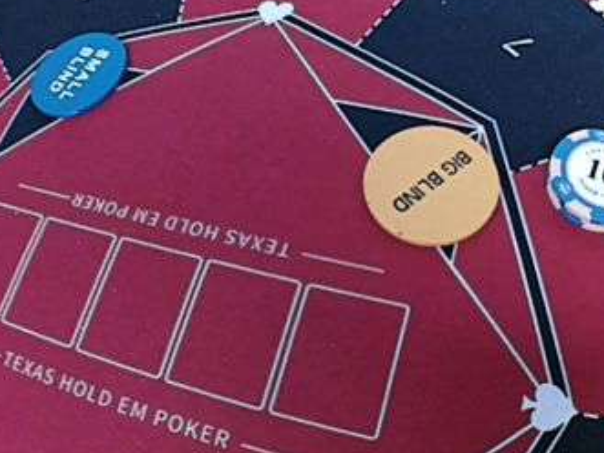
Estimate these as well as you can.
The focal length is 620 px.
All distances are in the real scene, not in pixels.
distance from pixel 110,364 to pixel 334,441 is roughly 8.2 cm
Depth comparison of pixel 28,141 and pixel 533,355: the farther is pixel 28,141.
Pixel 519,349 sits 18.8 cm from the camera.
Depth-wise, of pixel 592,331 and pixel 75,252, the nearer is pixel 592,331.
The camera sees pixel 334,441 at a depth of 18.4 cm.
